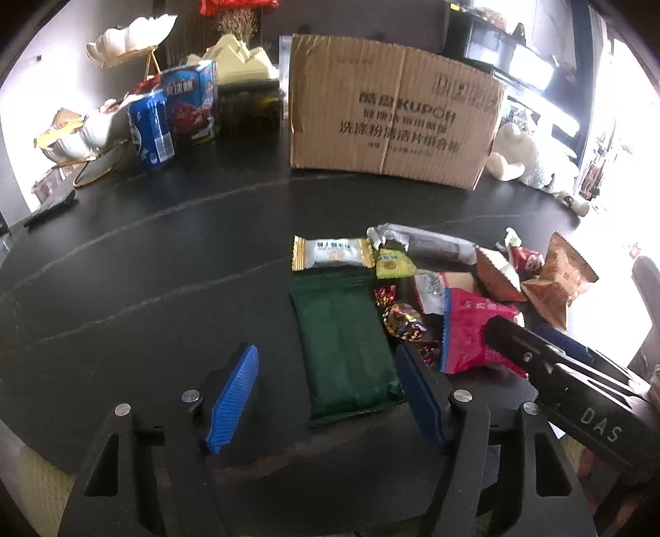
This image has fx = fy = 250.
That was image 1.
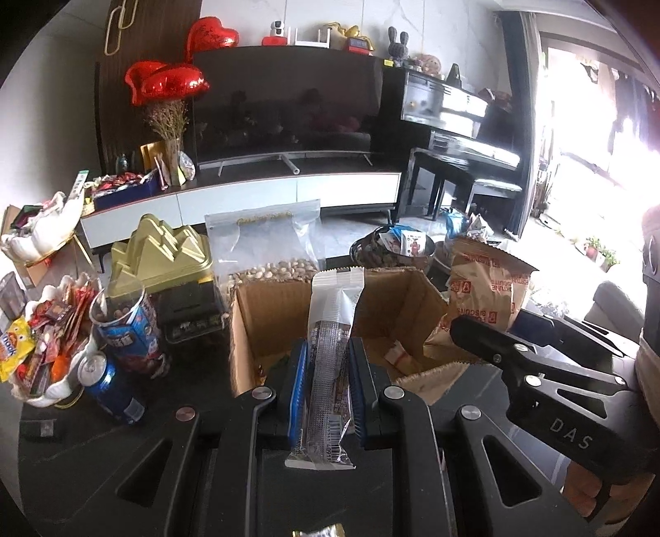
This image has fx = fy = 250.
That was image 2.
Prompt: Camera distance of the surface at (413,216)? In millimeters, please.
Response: 1834

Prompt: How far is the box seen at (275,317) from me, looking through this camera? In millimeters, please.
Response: 313

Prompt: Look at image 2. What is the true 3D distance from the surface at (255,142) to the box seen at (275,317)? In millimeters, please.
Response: 1371

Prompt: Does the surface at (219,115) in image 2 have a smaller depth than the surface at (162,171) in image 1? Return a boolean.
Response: false

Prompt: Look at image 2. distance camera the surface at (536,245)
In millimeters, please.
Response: 1793

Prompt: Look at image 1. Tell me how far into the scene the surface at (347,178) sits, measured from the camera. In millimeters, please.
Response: 260

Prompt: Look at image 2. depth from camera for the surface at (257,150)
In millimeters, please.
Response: 1348

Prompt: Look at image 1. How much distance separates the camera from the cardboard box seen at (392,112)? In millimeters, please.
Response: 200

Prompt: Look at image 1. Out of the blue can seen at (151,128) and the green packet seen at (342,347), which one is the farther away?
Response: blue can

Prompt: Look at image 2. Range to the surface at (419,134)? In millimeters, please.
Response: 1242

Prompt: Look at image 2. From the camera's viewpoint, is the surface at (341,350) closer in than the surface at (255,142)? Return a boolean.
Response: true

